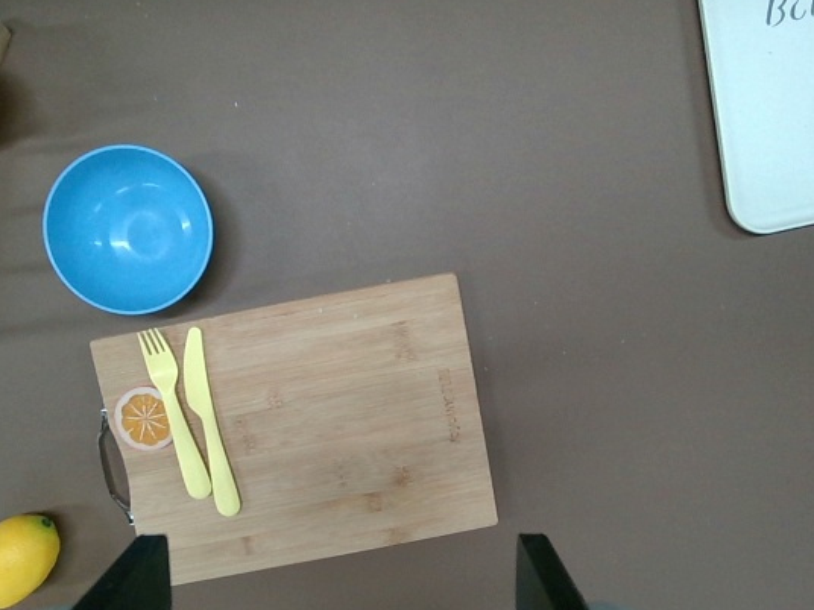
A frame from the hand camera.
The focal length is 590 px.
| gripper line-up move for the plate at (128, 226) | Left by 20.9 centimetres, then up by 11.7 centimetres |
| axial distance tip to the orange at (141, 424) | 35.3 centimetres |
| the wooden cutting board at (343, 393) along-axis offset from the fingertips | 36.2 centimetres |
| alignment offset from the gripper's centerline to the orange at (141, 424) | Left by 20.3 centimetres, then down by 5.7 centimetres |
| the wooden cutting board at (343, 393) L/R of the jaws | Left |
